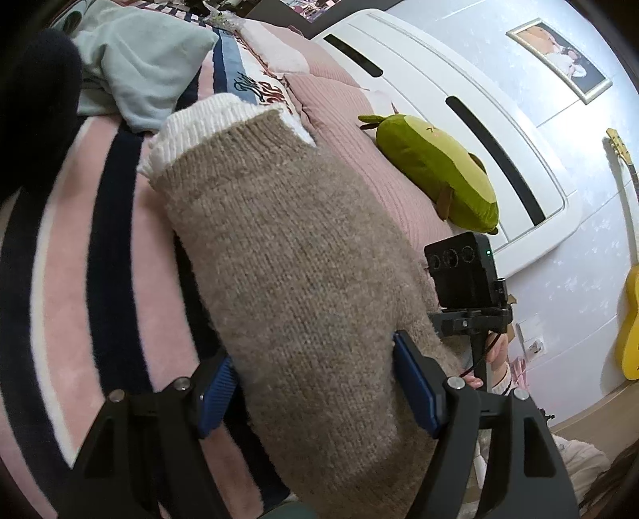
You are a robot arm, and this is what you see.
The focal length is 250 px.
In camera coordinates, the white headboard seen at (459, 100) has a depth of 60.6 cm.
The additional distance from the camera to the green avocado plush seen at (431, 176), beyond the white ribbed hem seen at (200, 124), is 34.2 cm.
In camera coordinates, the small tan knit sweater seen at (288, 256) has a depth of 10.6 cm.
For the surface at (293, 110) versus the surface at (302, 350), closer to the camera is the surface at (302, 350).
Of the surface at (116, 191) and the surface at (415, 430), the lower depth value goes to the surface at (415, 430).
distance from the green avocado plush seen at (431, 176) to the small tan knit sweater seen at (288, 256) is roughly 47.2 cm
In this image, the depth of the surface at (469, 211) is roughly 44.5 cm.
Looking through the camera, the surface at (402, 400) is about 10.0 cm away.
